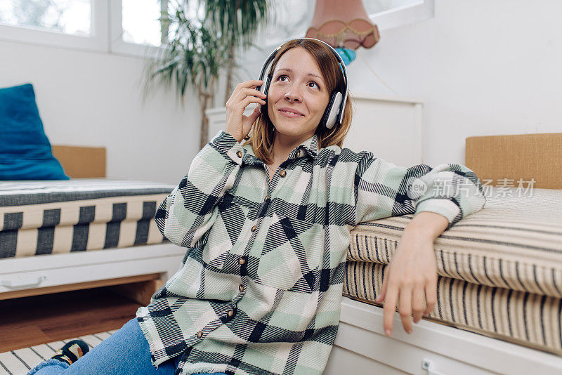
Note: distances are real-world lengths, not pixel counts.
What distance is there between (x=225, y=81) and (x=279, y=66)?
220 centimetres

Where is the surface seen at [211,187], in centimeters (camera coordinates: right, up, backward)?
(-13, 0, -81)

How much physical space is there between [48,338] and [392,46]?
1809mm

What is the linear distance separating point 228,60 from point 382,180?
6.91 feet

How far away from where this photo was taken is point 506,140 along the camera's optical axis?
5.10ft

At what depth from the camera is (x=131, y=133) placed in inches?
104

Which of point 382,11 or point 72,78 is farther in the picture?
point 72,78

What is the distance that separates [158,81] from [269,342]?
7.68ft

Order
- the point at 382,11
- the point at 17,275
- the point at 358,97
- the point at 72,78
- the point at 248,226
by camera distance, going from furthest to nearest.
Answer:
the point at 72,78 > the point at 382,11 > the point at 358,97 > the point at 17,275 > the point at 248,226

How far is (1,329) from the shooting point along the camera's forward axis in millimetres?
1360

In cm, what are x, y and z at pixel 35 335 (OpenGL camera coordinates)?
(-77, -46, -132)

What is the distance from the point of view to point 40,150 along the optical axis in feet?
6.88

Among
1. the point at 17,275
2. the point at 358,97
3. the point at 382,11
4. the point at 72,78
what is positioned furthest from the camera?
the point at 72,78

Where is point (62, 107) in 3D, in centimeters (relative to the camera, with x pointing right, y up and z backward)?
(-124, 46, -240)

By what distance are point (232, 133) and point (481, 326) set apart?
570 millimetres

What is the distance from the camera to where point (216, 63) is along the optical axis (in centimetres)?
259

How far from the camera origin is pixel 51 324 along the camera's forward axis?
4.64ft

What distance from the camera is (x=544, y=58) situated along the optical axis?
149 cm

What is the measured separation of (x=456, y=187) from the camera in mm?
694

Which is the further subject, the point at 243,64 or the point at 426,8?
the point at 243,64

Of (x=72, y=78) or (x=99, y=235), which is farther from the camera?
(x=72, y=78)

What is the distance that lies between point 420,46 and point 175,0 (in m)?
1.51

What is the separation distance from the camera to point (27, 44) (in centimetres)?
229
